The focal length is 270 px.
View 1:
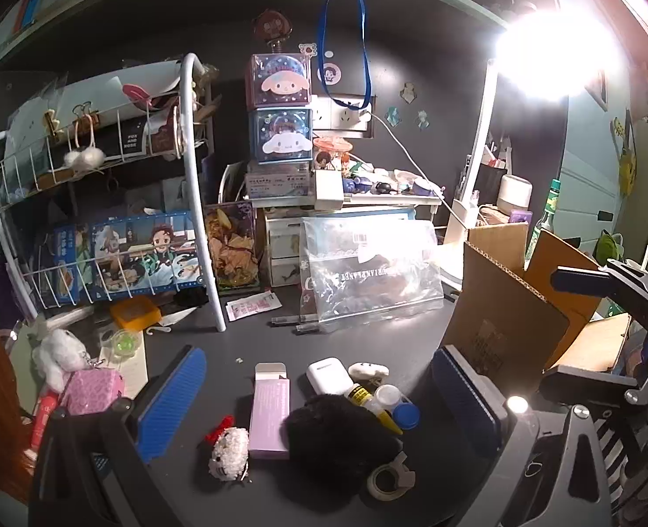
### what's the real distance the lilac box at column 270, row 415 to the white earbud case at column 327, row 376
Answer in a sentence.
The segment joining the lilac box at column 270, row 415 and the white earbud case at column 327, row 376 has a length of 82 mm.

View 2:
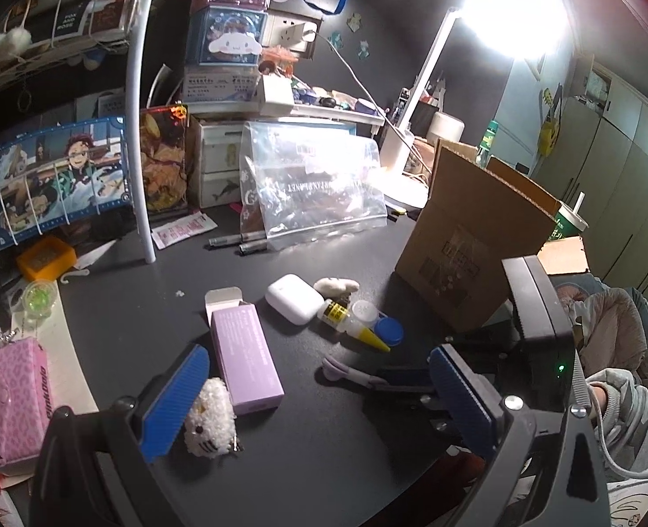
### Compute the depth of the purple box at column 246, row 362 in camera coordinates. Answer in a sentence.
The camera's distance to the purple box at column 246, row 362 comes out to 182 mm.

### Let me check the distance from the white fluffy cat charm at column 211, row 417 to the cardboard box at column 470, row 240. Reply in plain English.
Straight-line distance, the white fluffy cat charm at column 211, row 417 to the cardboard box at column 470, row 240: 273 mm.

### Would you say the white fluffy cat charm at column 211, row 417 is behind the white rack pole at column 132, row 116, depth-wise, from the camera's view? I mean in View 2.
No

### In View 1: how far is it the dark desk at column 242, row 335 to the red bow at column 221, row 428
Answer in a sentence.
The dark desk at column 242, row 335 and the red bow at column 221, row 428 are 158 mm apart.

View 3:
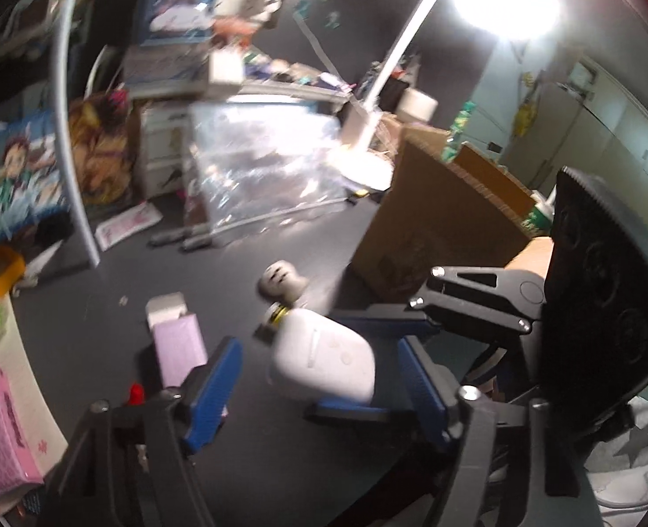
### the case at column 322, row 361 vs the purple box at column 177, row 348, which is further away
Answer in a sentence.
Looking at the case at column 322, row 361 and the purple box at column 177, row 348, the one further back is the purple box.

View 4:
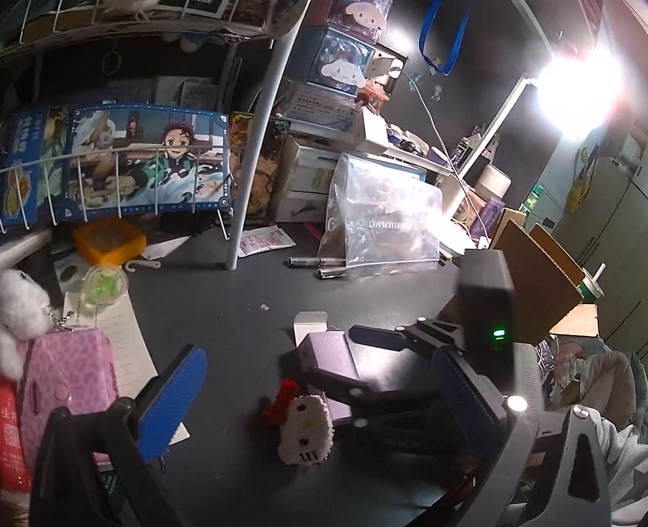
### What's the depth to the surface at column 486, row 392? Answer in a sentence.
The z-distance from the camera to the surface at column 486, row 392 is 70 mm.

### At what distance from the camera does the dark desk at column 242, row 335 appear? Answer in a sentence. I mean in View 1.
The range from the camera to the dark desk at column 242, row 335 is 358 mm.

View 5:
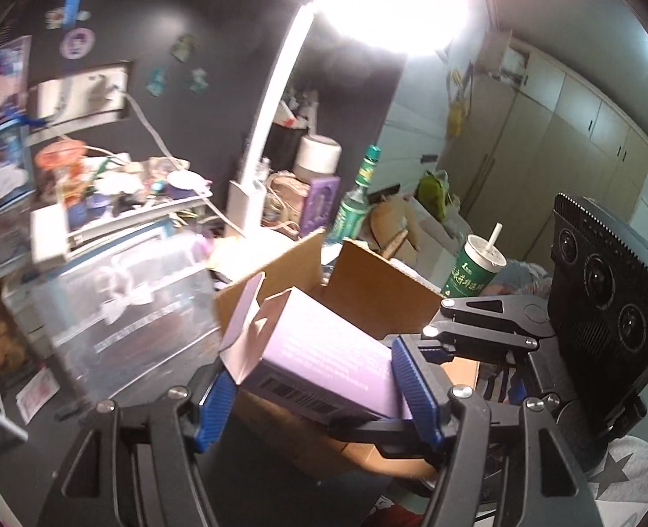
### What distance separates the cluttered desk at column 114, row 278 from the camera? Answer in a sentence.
The depth at the cluttered desk at column 114, row 278 is 232 mm.

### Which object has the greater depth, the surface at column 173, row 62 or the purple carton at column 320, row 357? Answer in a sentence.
Out of the surface at column 173, row 62 and the purple carton at column 320, row 357, the one further from the camera is the surface at column 173, row 62.

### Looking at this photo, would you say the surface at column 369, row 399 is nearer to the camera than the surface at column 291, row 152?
Yes

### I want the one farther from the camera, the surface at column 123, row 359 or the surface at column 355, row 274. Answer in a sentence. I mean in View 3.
Between the surface at column 123, row 359 and the surface at column 355, row 274, the greater distance from the camera belongs to the surface at column 355, row 274.

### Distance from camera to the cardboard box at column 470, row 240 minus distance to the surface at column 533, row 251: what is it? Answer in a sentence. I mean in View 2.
The camera's distance to the cardboard box at column 470, row 240 is greater than its distance to the surface at column 533, row 251 by 61 mm.

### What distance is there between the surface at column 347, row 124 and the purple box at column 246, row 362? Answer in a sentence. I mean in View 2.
The estimated distance from the purple box at column 246, row 362 to the surface at column 347, row 124 is 383 mm.

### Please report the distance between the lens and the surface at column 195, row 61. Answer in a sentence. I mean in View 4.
The surface at column 195, row 61 appears at a camera distance of 296 mm.

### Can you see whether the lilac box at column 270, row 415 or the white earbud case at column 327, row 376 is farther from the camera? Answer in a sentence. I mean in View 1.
Comparing how far the lilac box at column 270, row 415 and the white earbud case at column 327, row 376 are from the camera, the farther is the white earbud case.

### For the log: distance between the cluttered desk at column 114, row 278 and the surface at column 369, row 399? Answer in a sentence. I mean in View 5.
distance from the cluttered desk at column 114, row 278 to the surface at column 369, row 399 is roughly 287 mm

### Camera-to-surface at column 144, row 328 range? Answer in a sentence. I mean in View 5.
The surface at column 144, row 328 appears at a camera distance of 258 mm.

